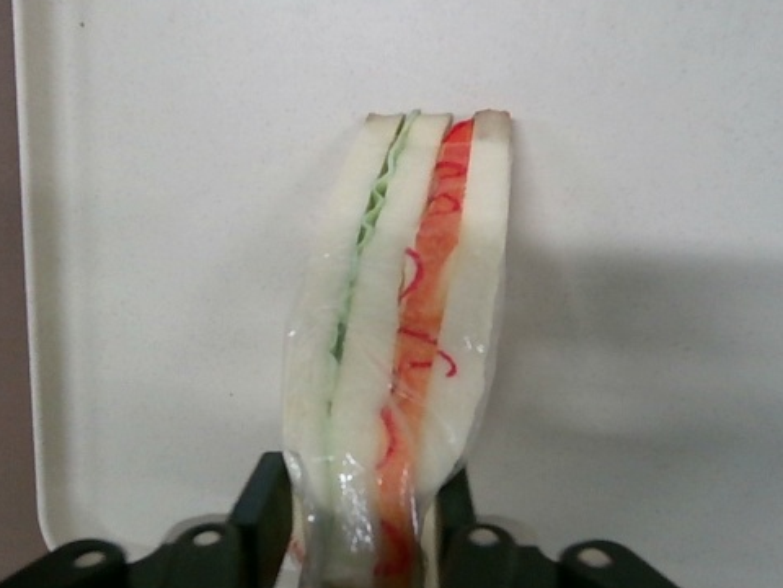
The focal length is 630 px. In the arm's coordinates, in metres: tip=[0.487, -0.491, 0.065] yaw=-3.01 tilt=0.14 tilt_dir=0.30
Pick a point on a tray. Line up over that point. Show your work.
Tray: pixel (702, 128)
Where the gripper would land: (365, 484)
Offset right in the picture ~ 0.094 m
Offset up in the picture ~ 0.090 m
Picture right, in the arm's axes = (cos(yaw), sin(yaw)) = (cos(-3.01), sin(-3.01)) = (-0.991, -0.131)
Picture up, in the arm's axes = (-sin(yaw), cos(yaw)) = (0.131, -0.991)
Move = offset right * picture right + offset up * picture up = 0.094 * (-0.991, -0.131) + 0.090 * (0.131, -0.991) = (-0.081, -0.102) m
Goal = tip + move = (0.487, -0.491) + (-0.081, -0.102) = (0.406, -0.593) m
Length of the move = sqrt((-0.081)**2 + (-0.102)**2) = 0.130 m
Already lined up (within 0.02 m)? 0.130 >= 0.02, so no
